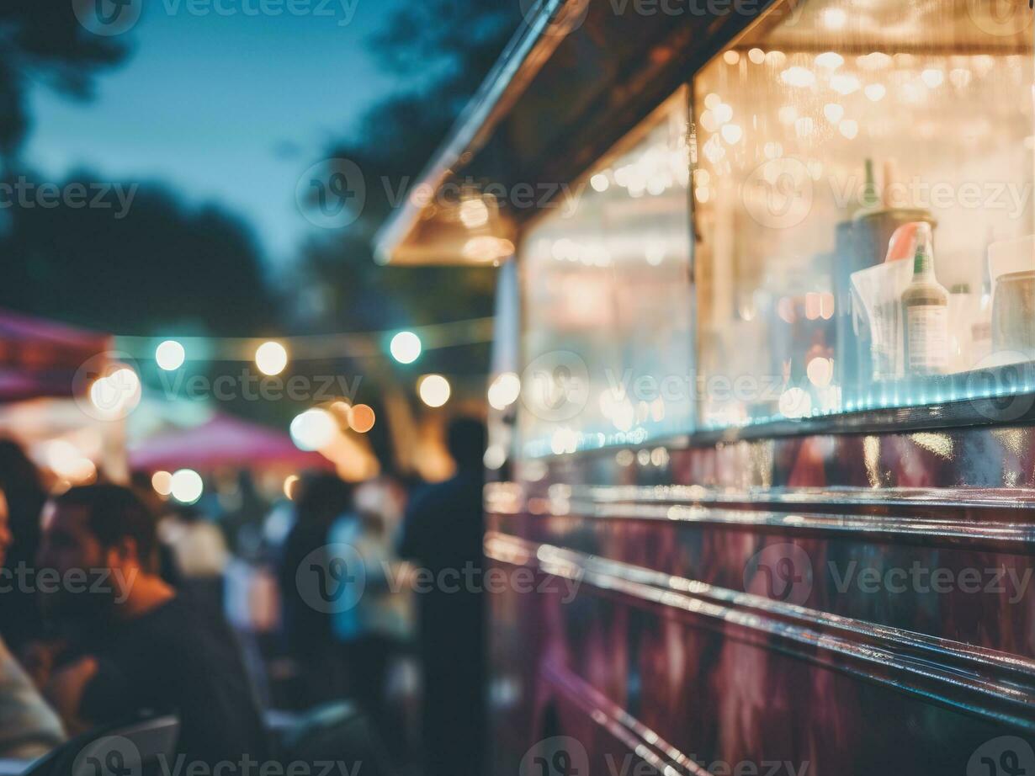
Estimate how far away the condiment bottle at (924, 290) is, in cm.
235.9
